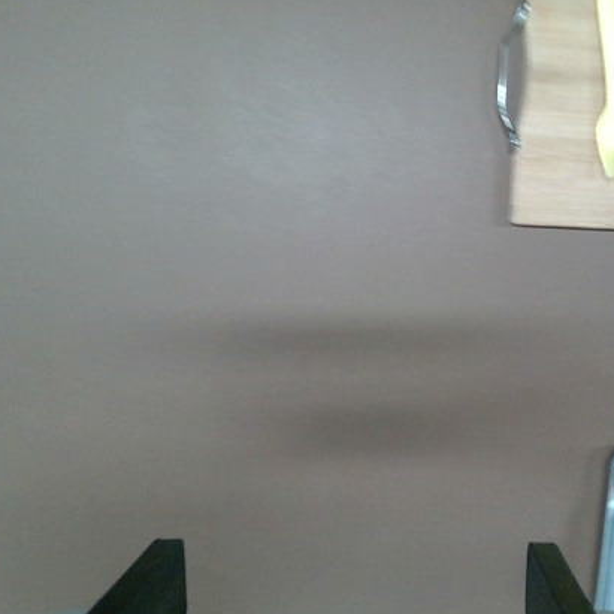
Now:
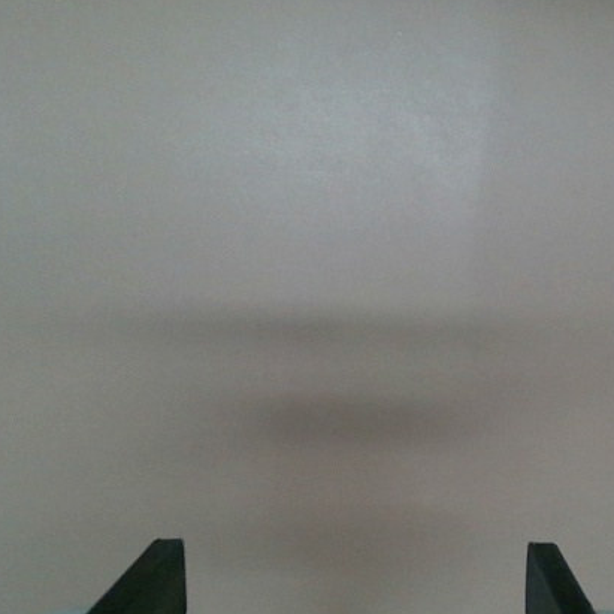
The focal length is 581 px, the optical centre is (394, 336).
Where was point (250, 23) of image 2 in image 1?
out of view
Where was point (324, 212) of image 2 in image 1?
[23, 221]
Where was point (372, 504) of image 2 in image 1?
[121, 555]
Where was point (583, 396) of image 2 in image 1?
[356, 423]
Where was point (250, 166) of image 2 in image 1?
out of view
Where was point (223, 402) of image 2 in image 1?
out of view
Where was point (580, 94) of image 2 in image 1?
[316, 77]
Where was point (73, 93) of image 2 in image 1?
out of view
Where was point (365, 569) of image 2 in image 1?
out of view
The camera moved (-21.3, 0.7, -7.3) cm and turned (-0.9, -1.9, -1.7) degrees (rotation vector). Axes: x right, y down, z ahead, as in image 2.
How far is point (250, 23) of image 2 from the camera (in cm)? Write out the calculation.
Match in image 1: out of view, so can't triangulate
Depth ≈ 50.2 cm
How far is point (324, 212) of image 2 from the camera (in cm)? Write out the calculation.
Match in image 1: (23, 221)
Lens distortion: small
Without the rotation = (23, 221) rotated by (0.9, 1.9, 1.7) degrees = (52, 203)
Disparity in x = 52 - 324 = -272 px
Pixels from centre = 52 - 394 = -342 px
Depth = (focal length · move right - pixels from centre · move ahead) / disparity = (581 · (-21.3) - (-342) · (-7.3)) / (-272) = (-12375.3 - 2496.6) / (-272) = -14871.9 / (-272) = 54.7 cm
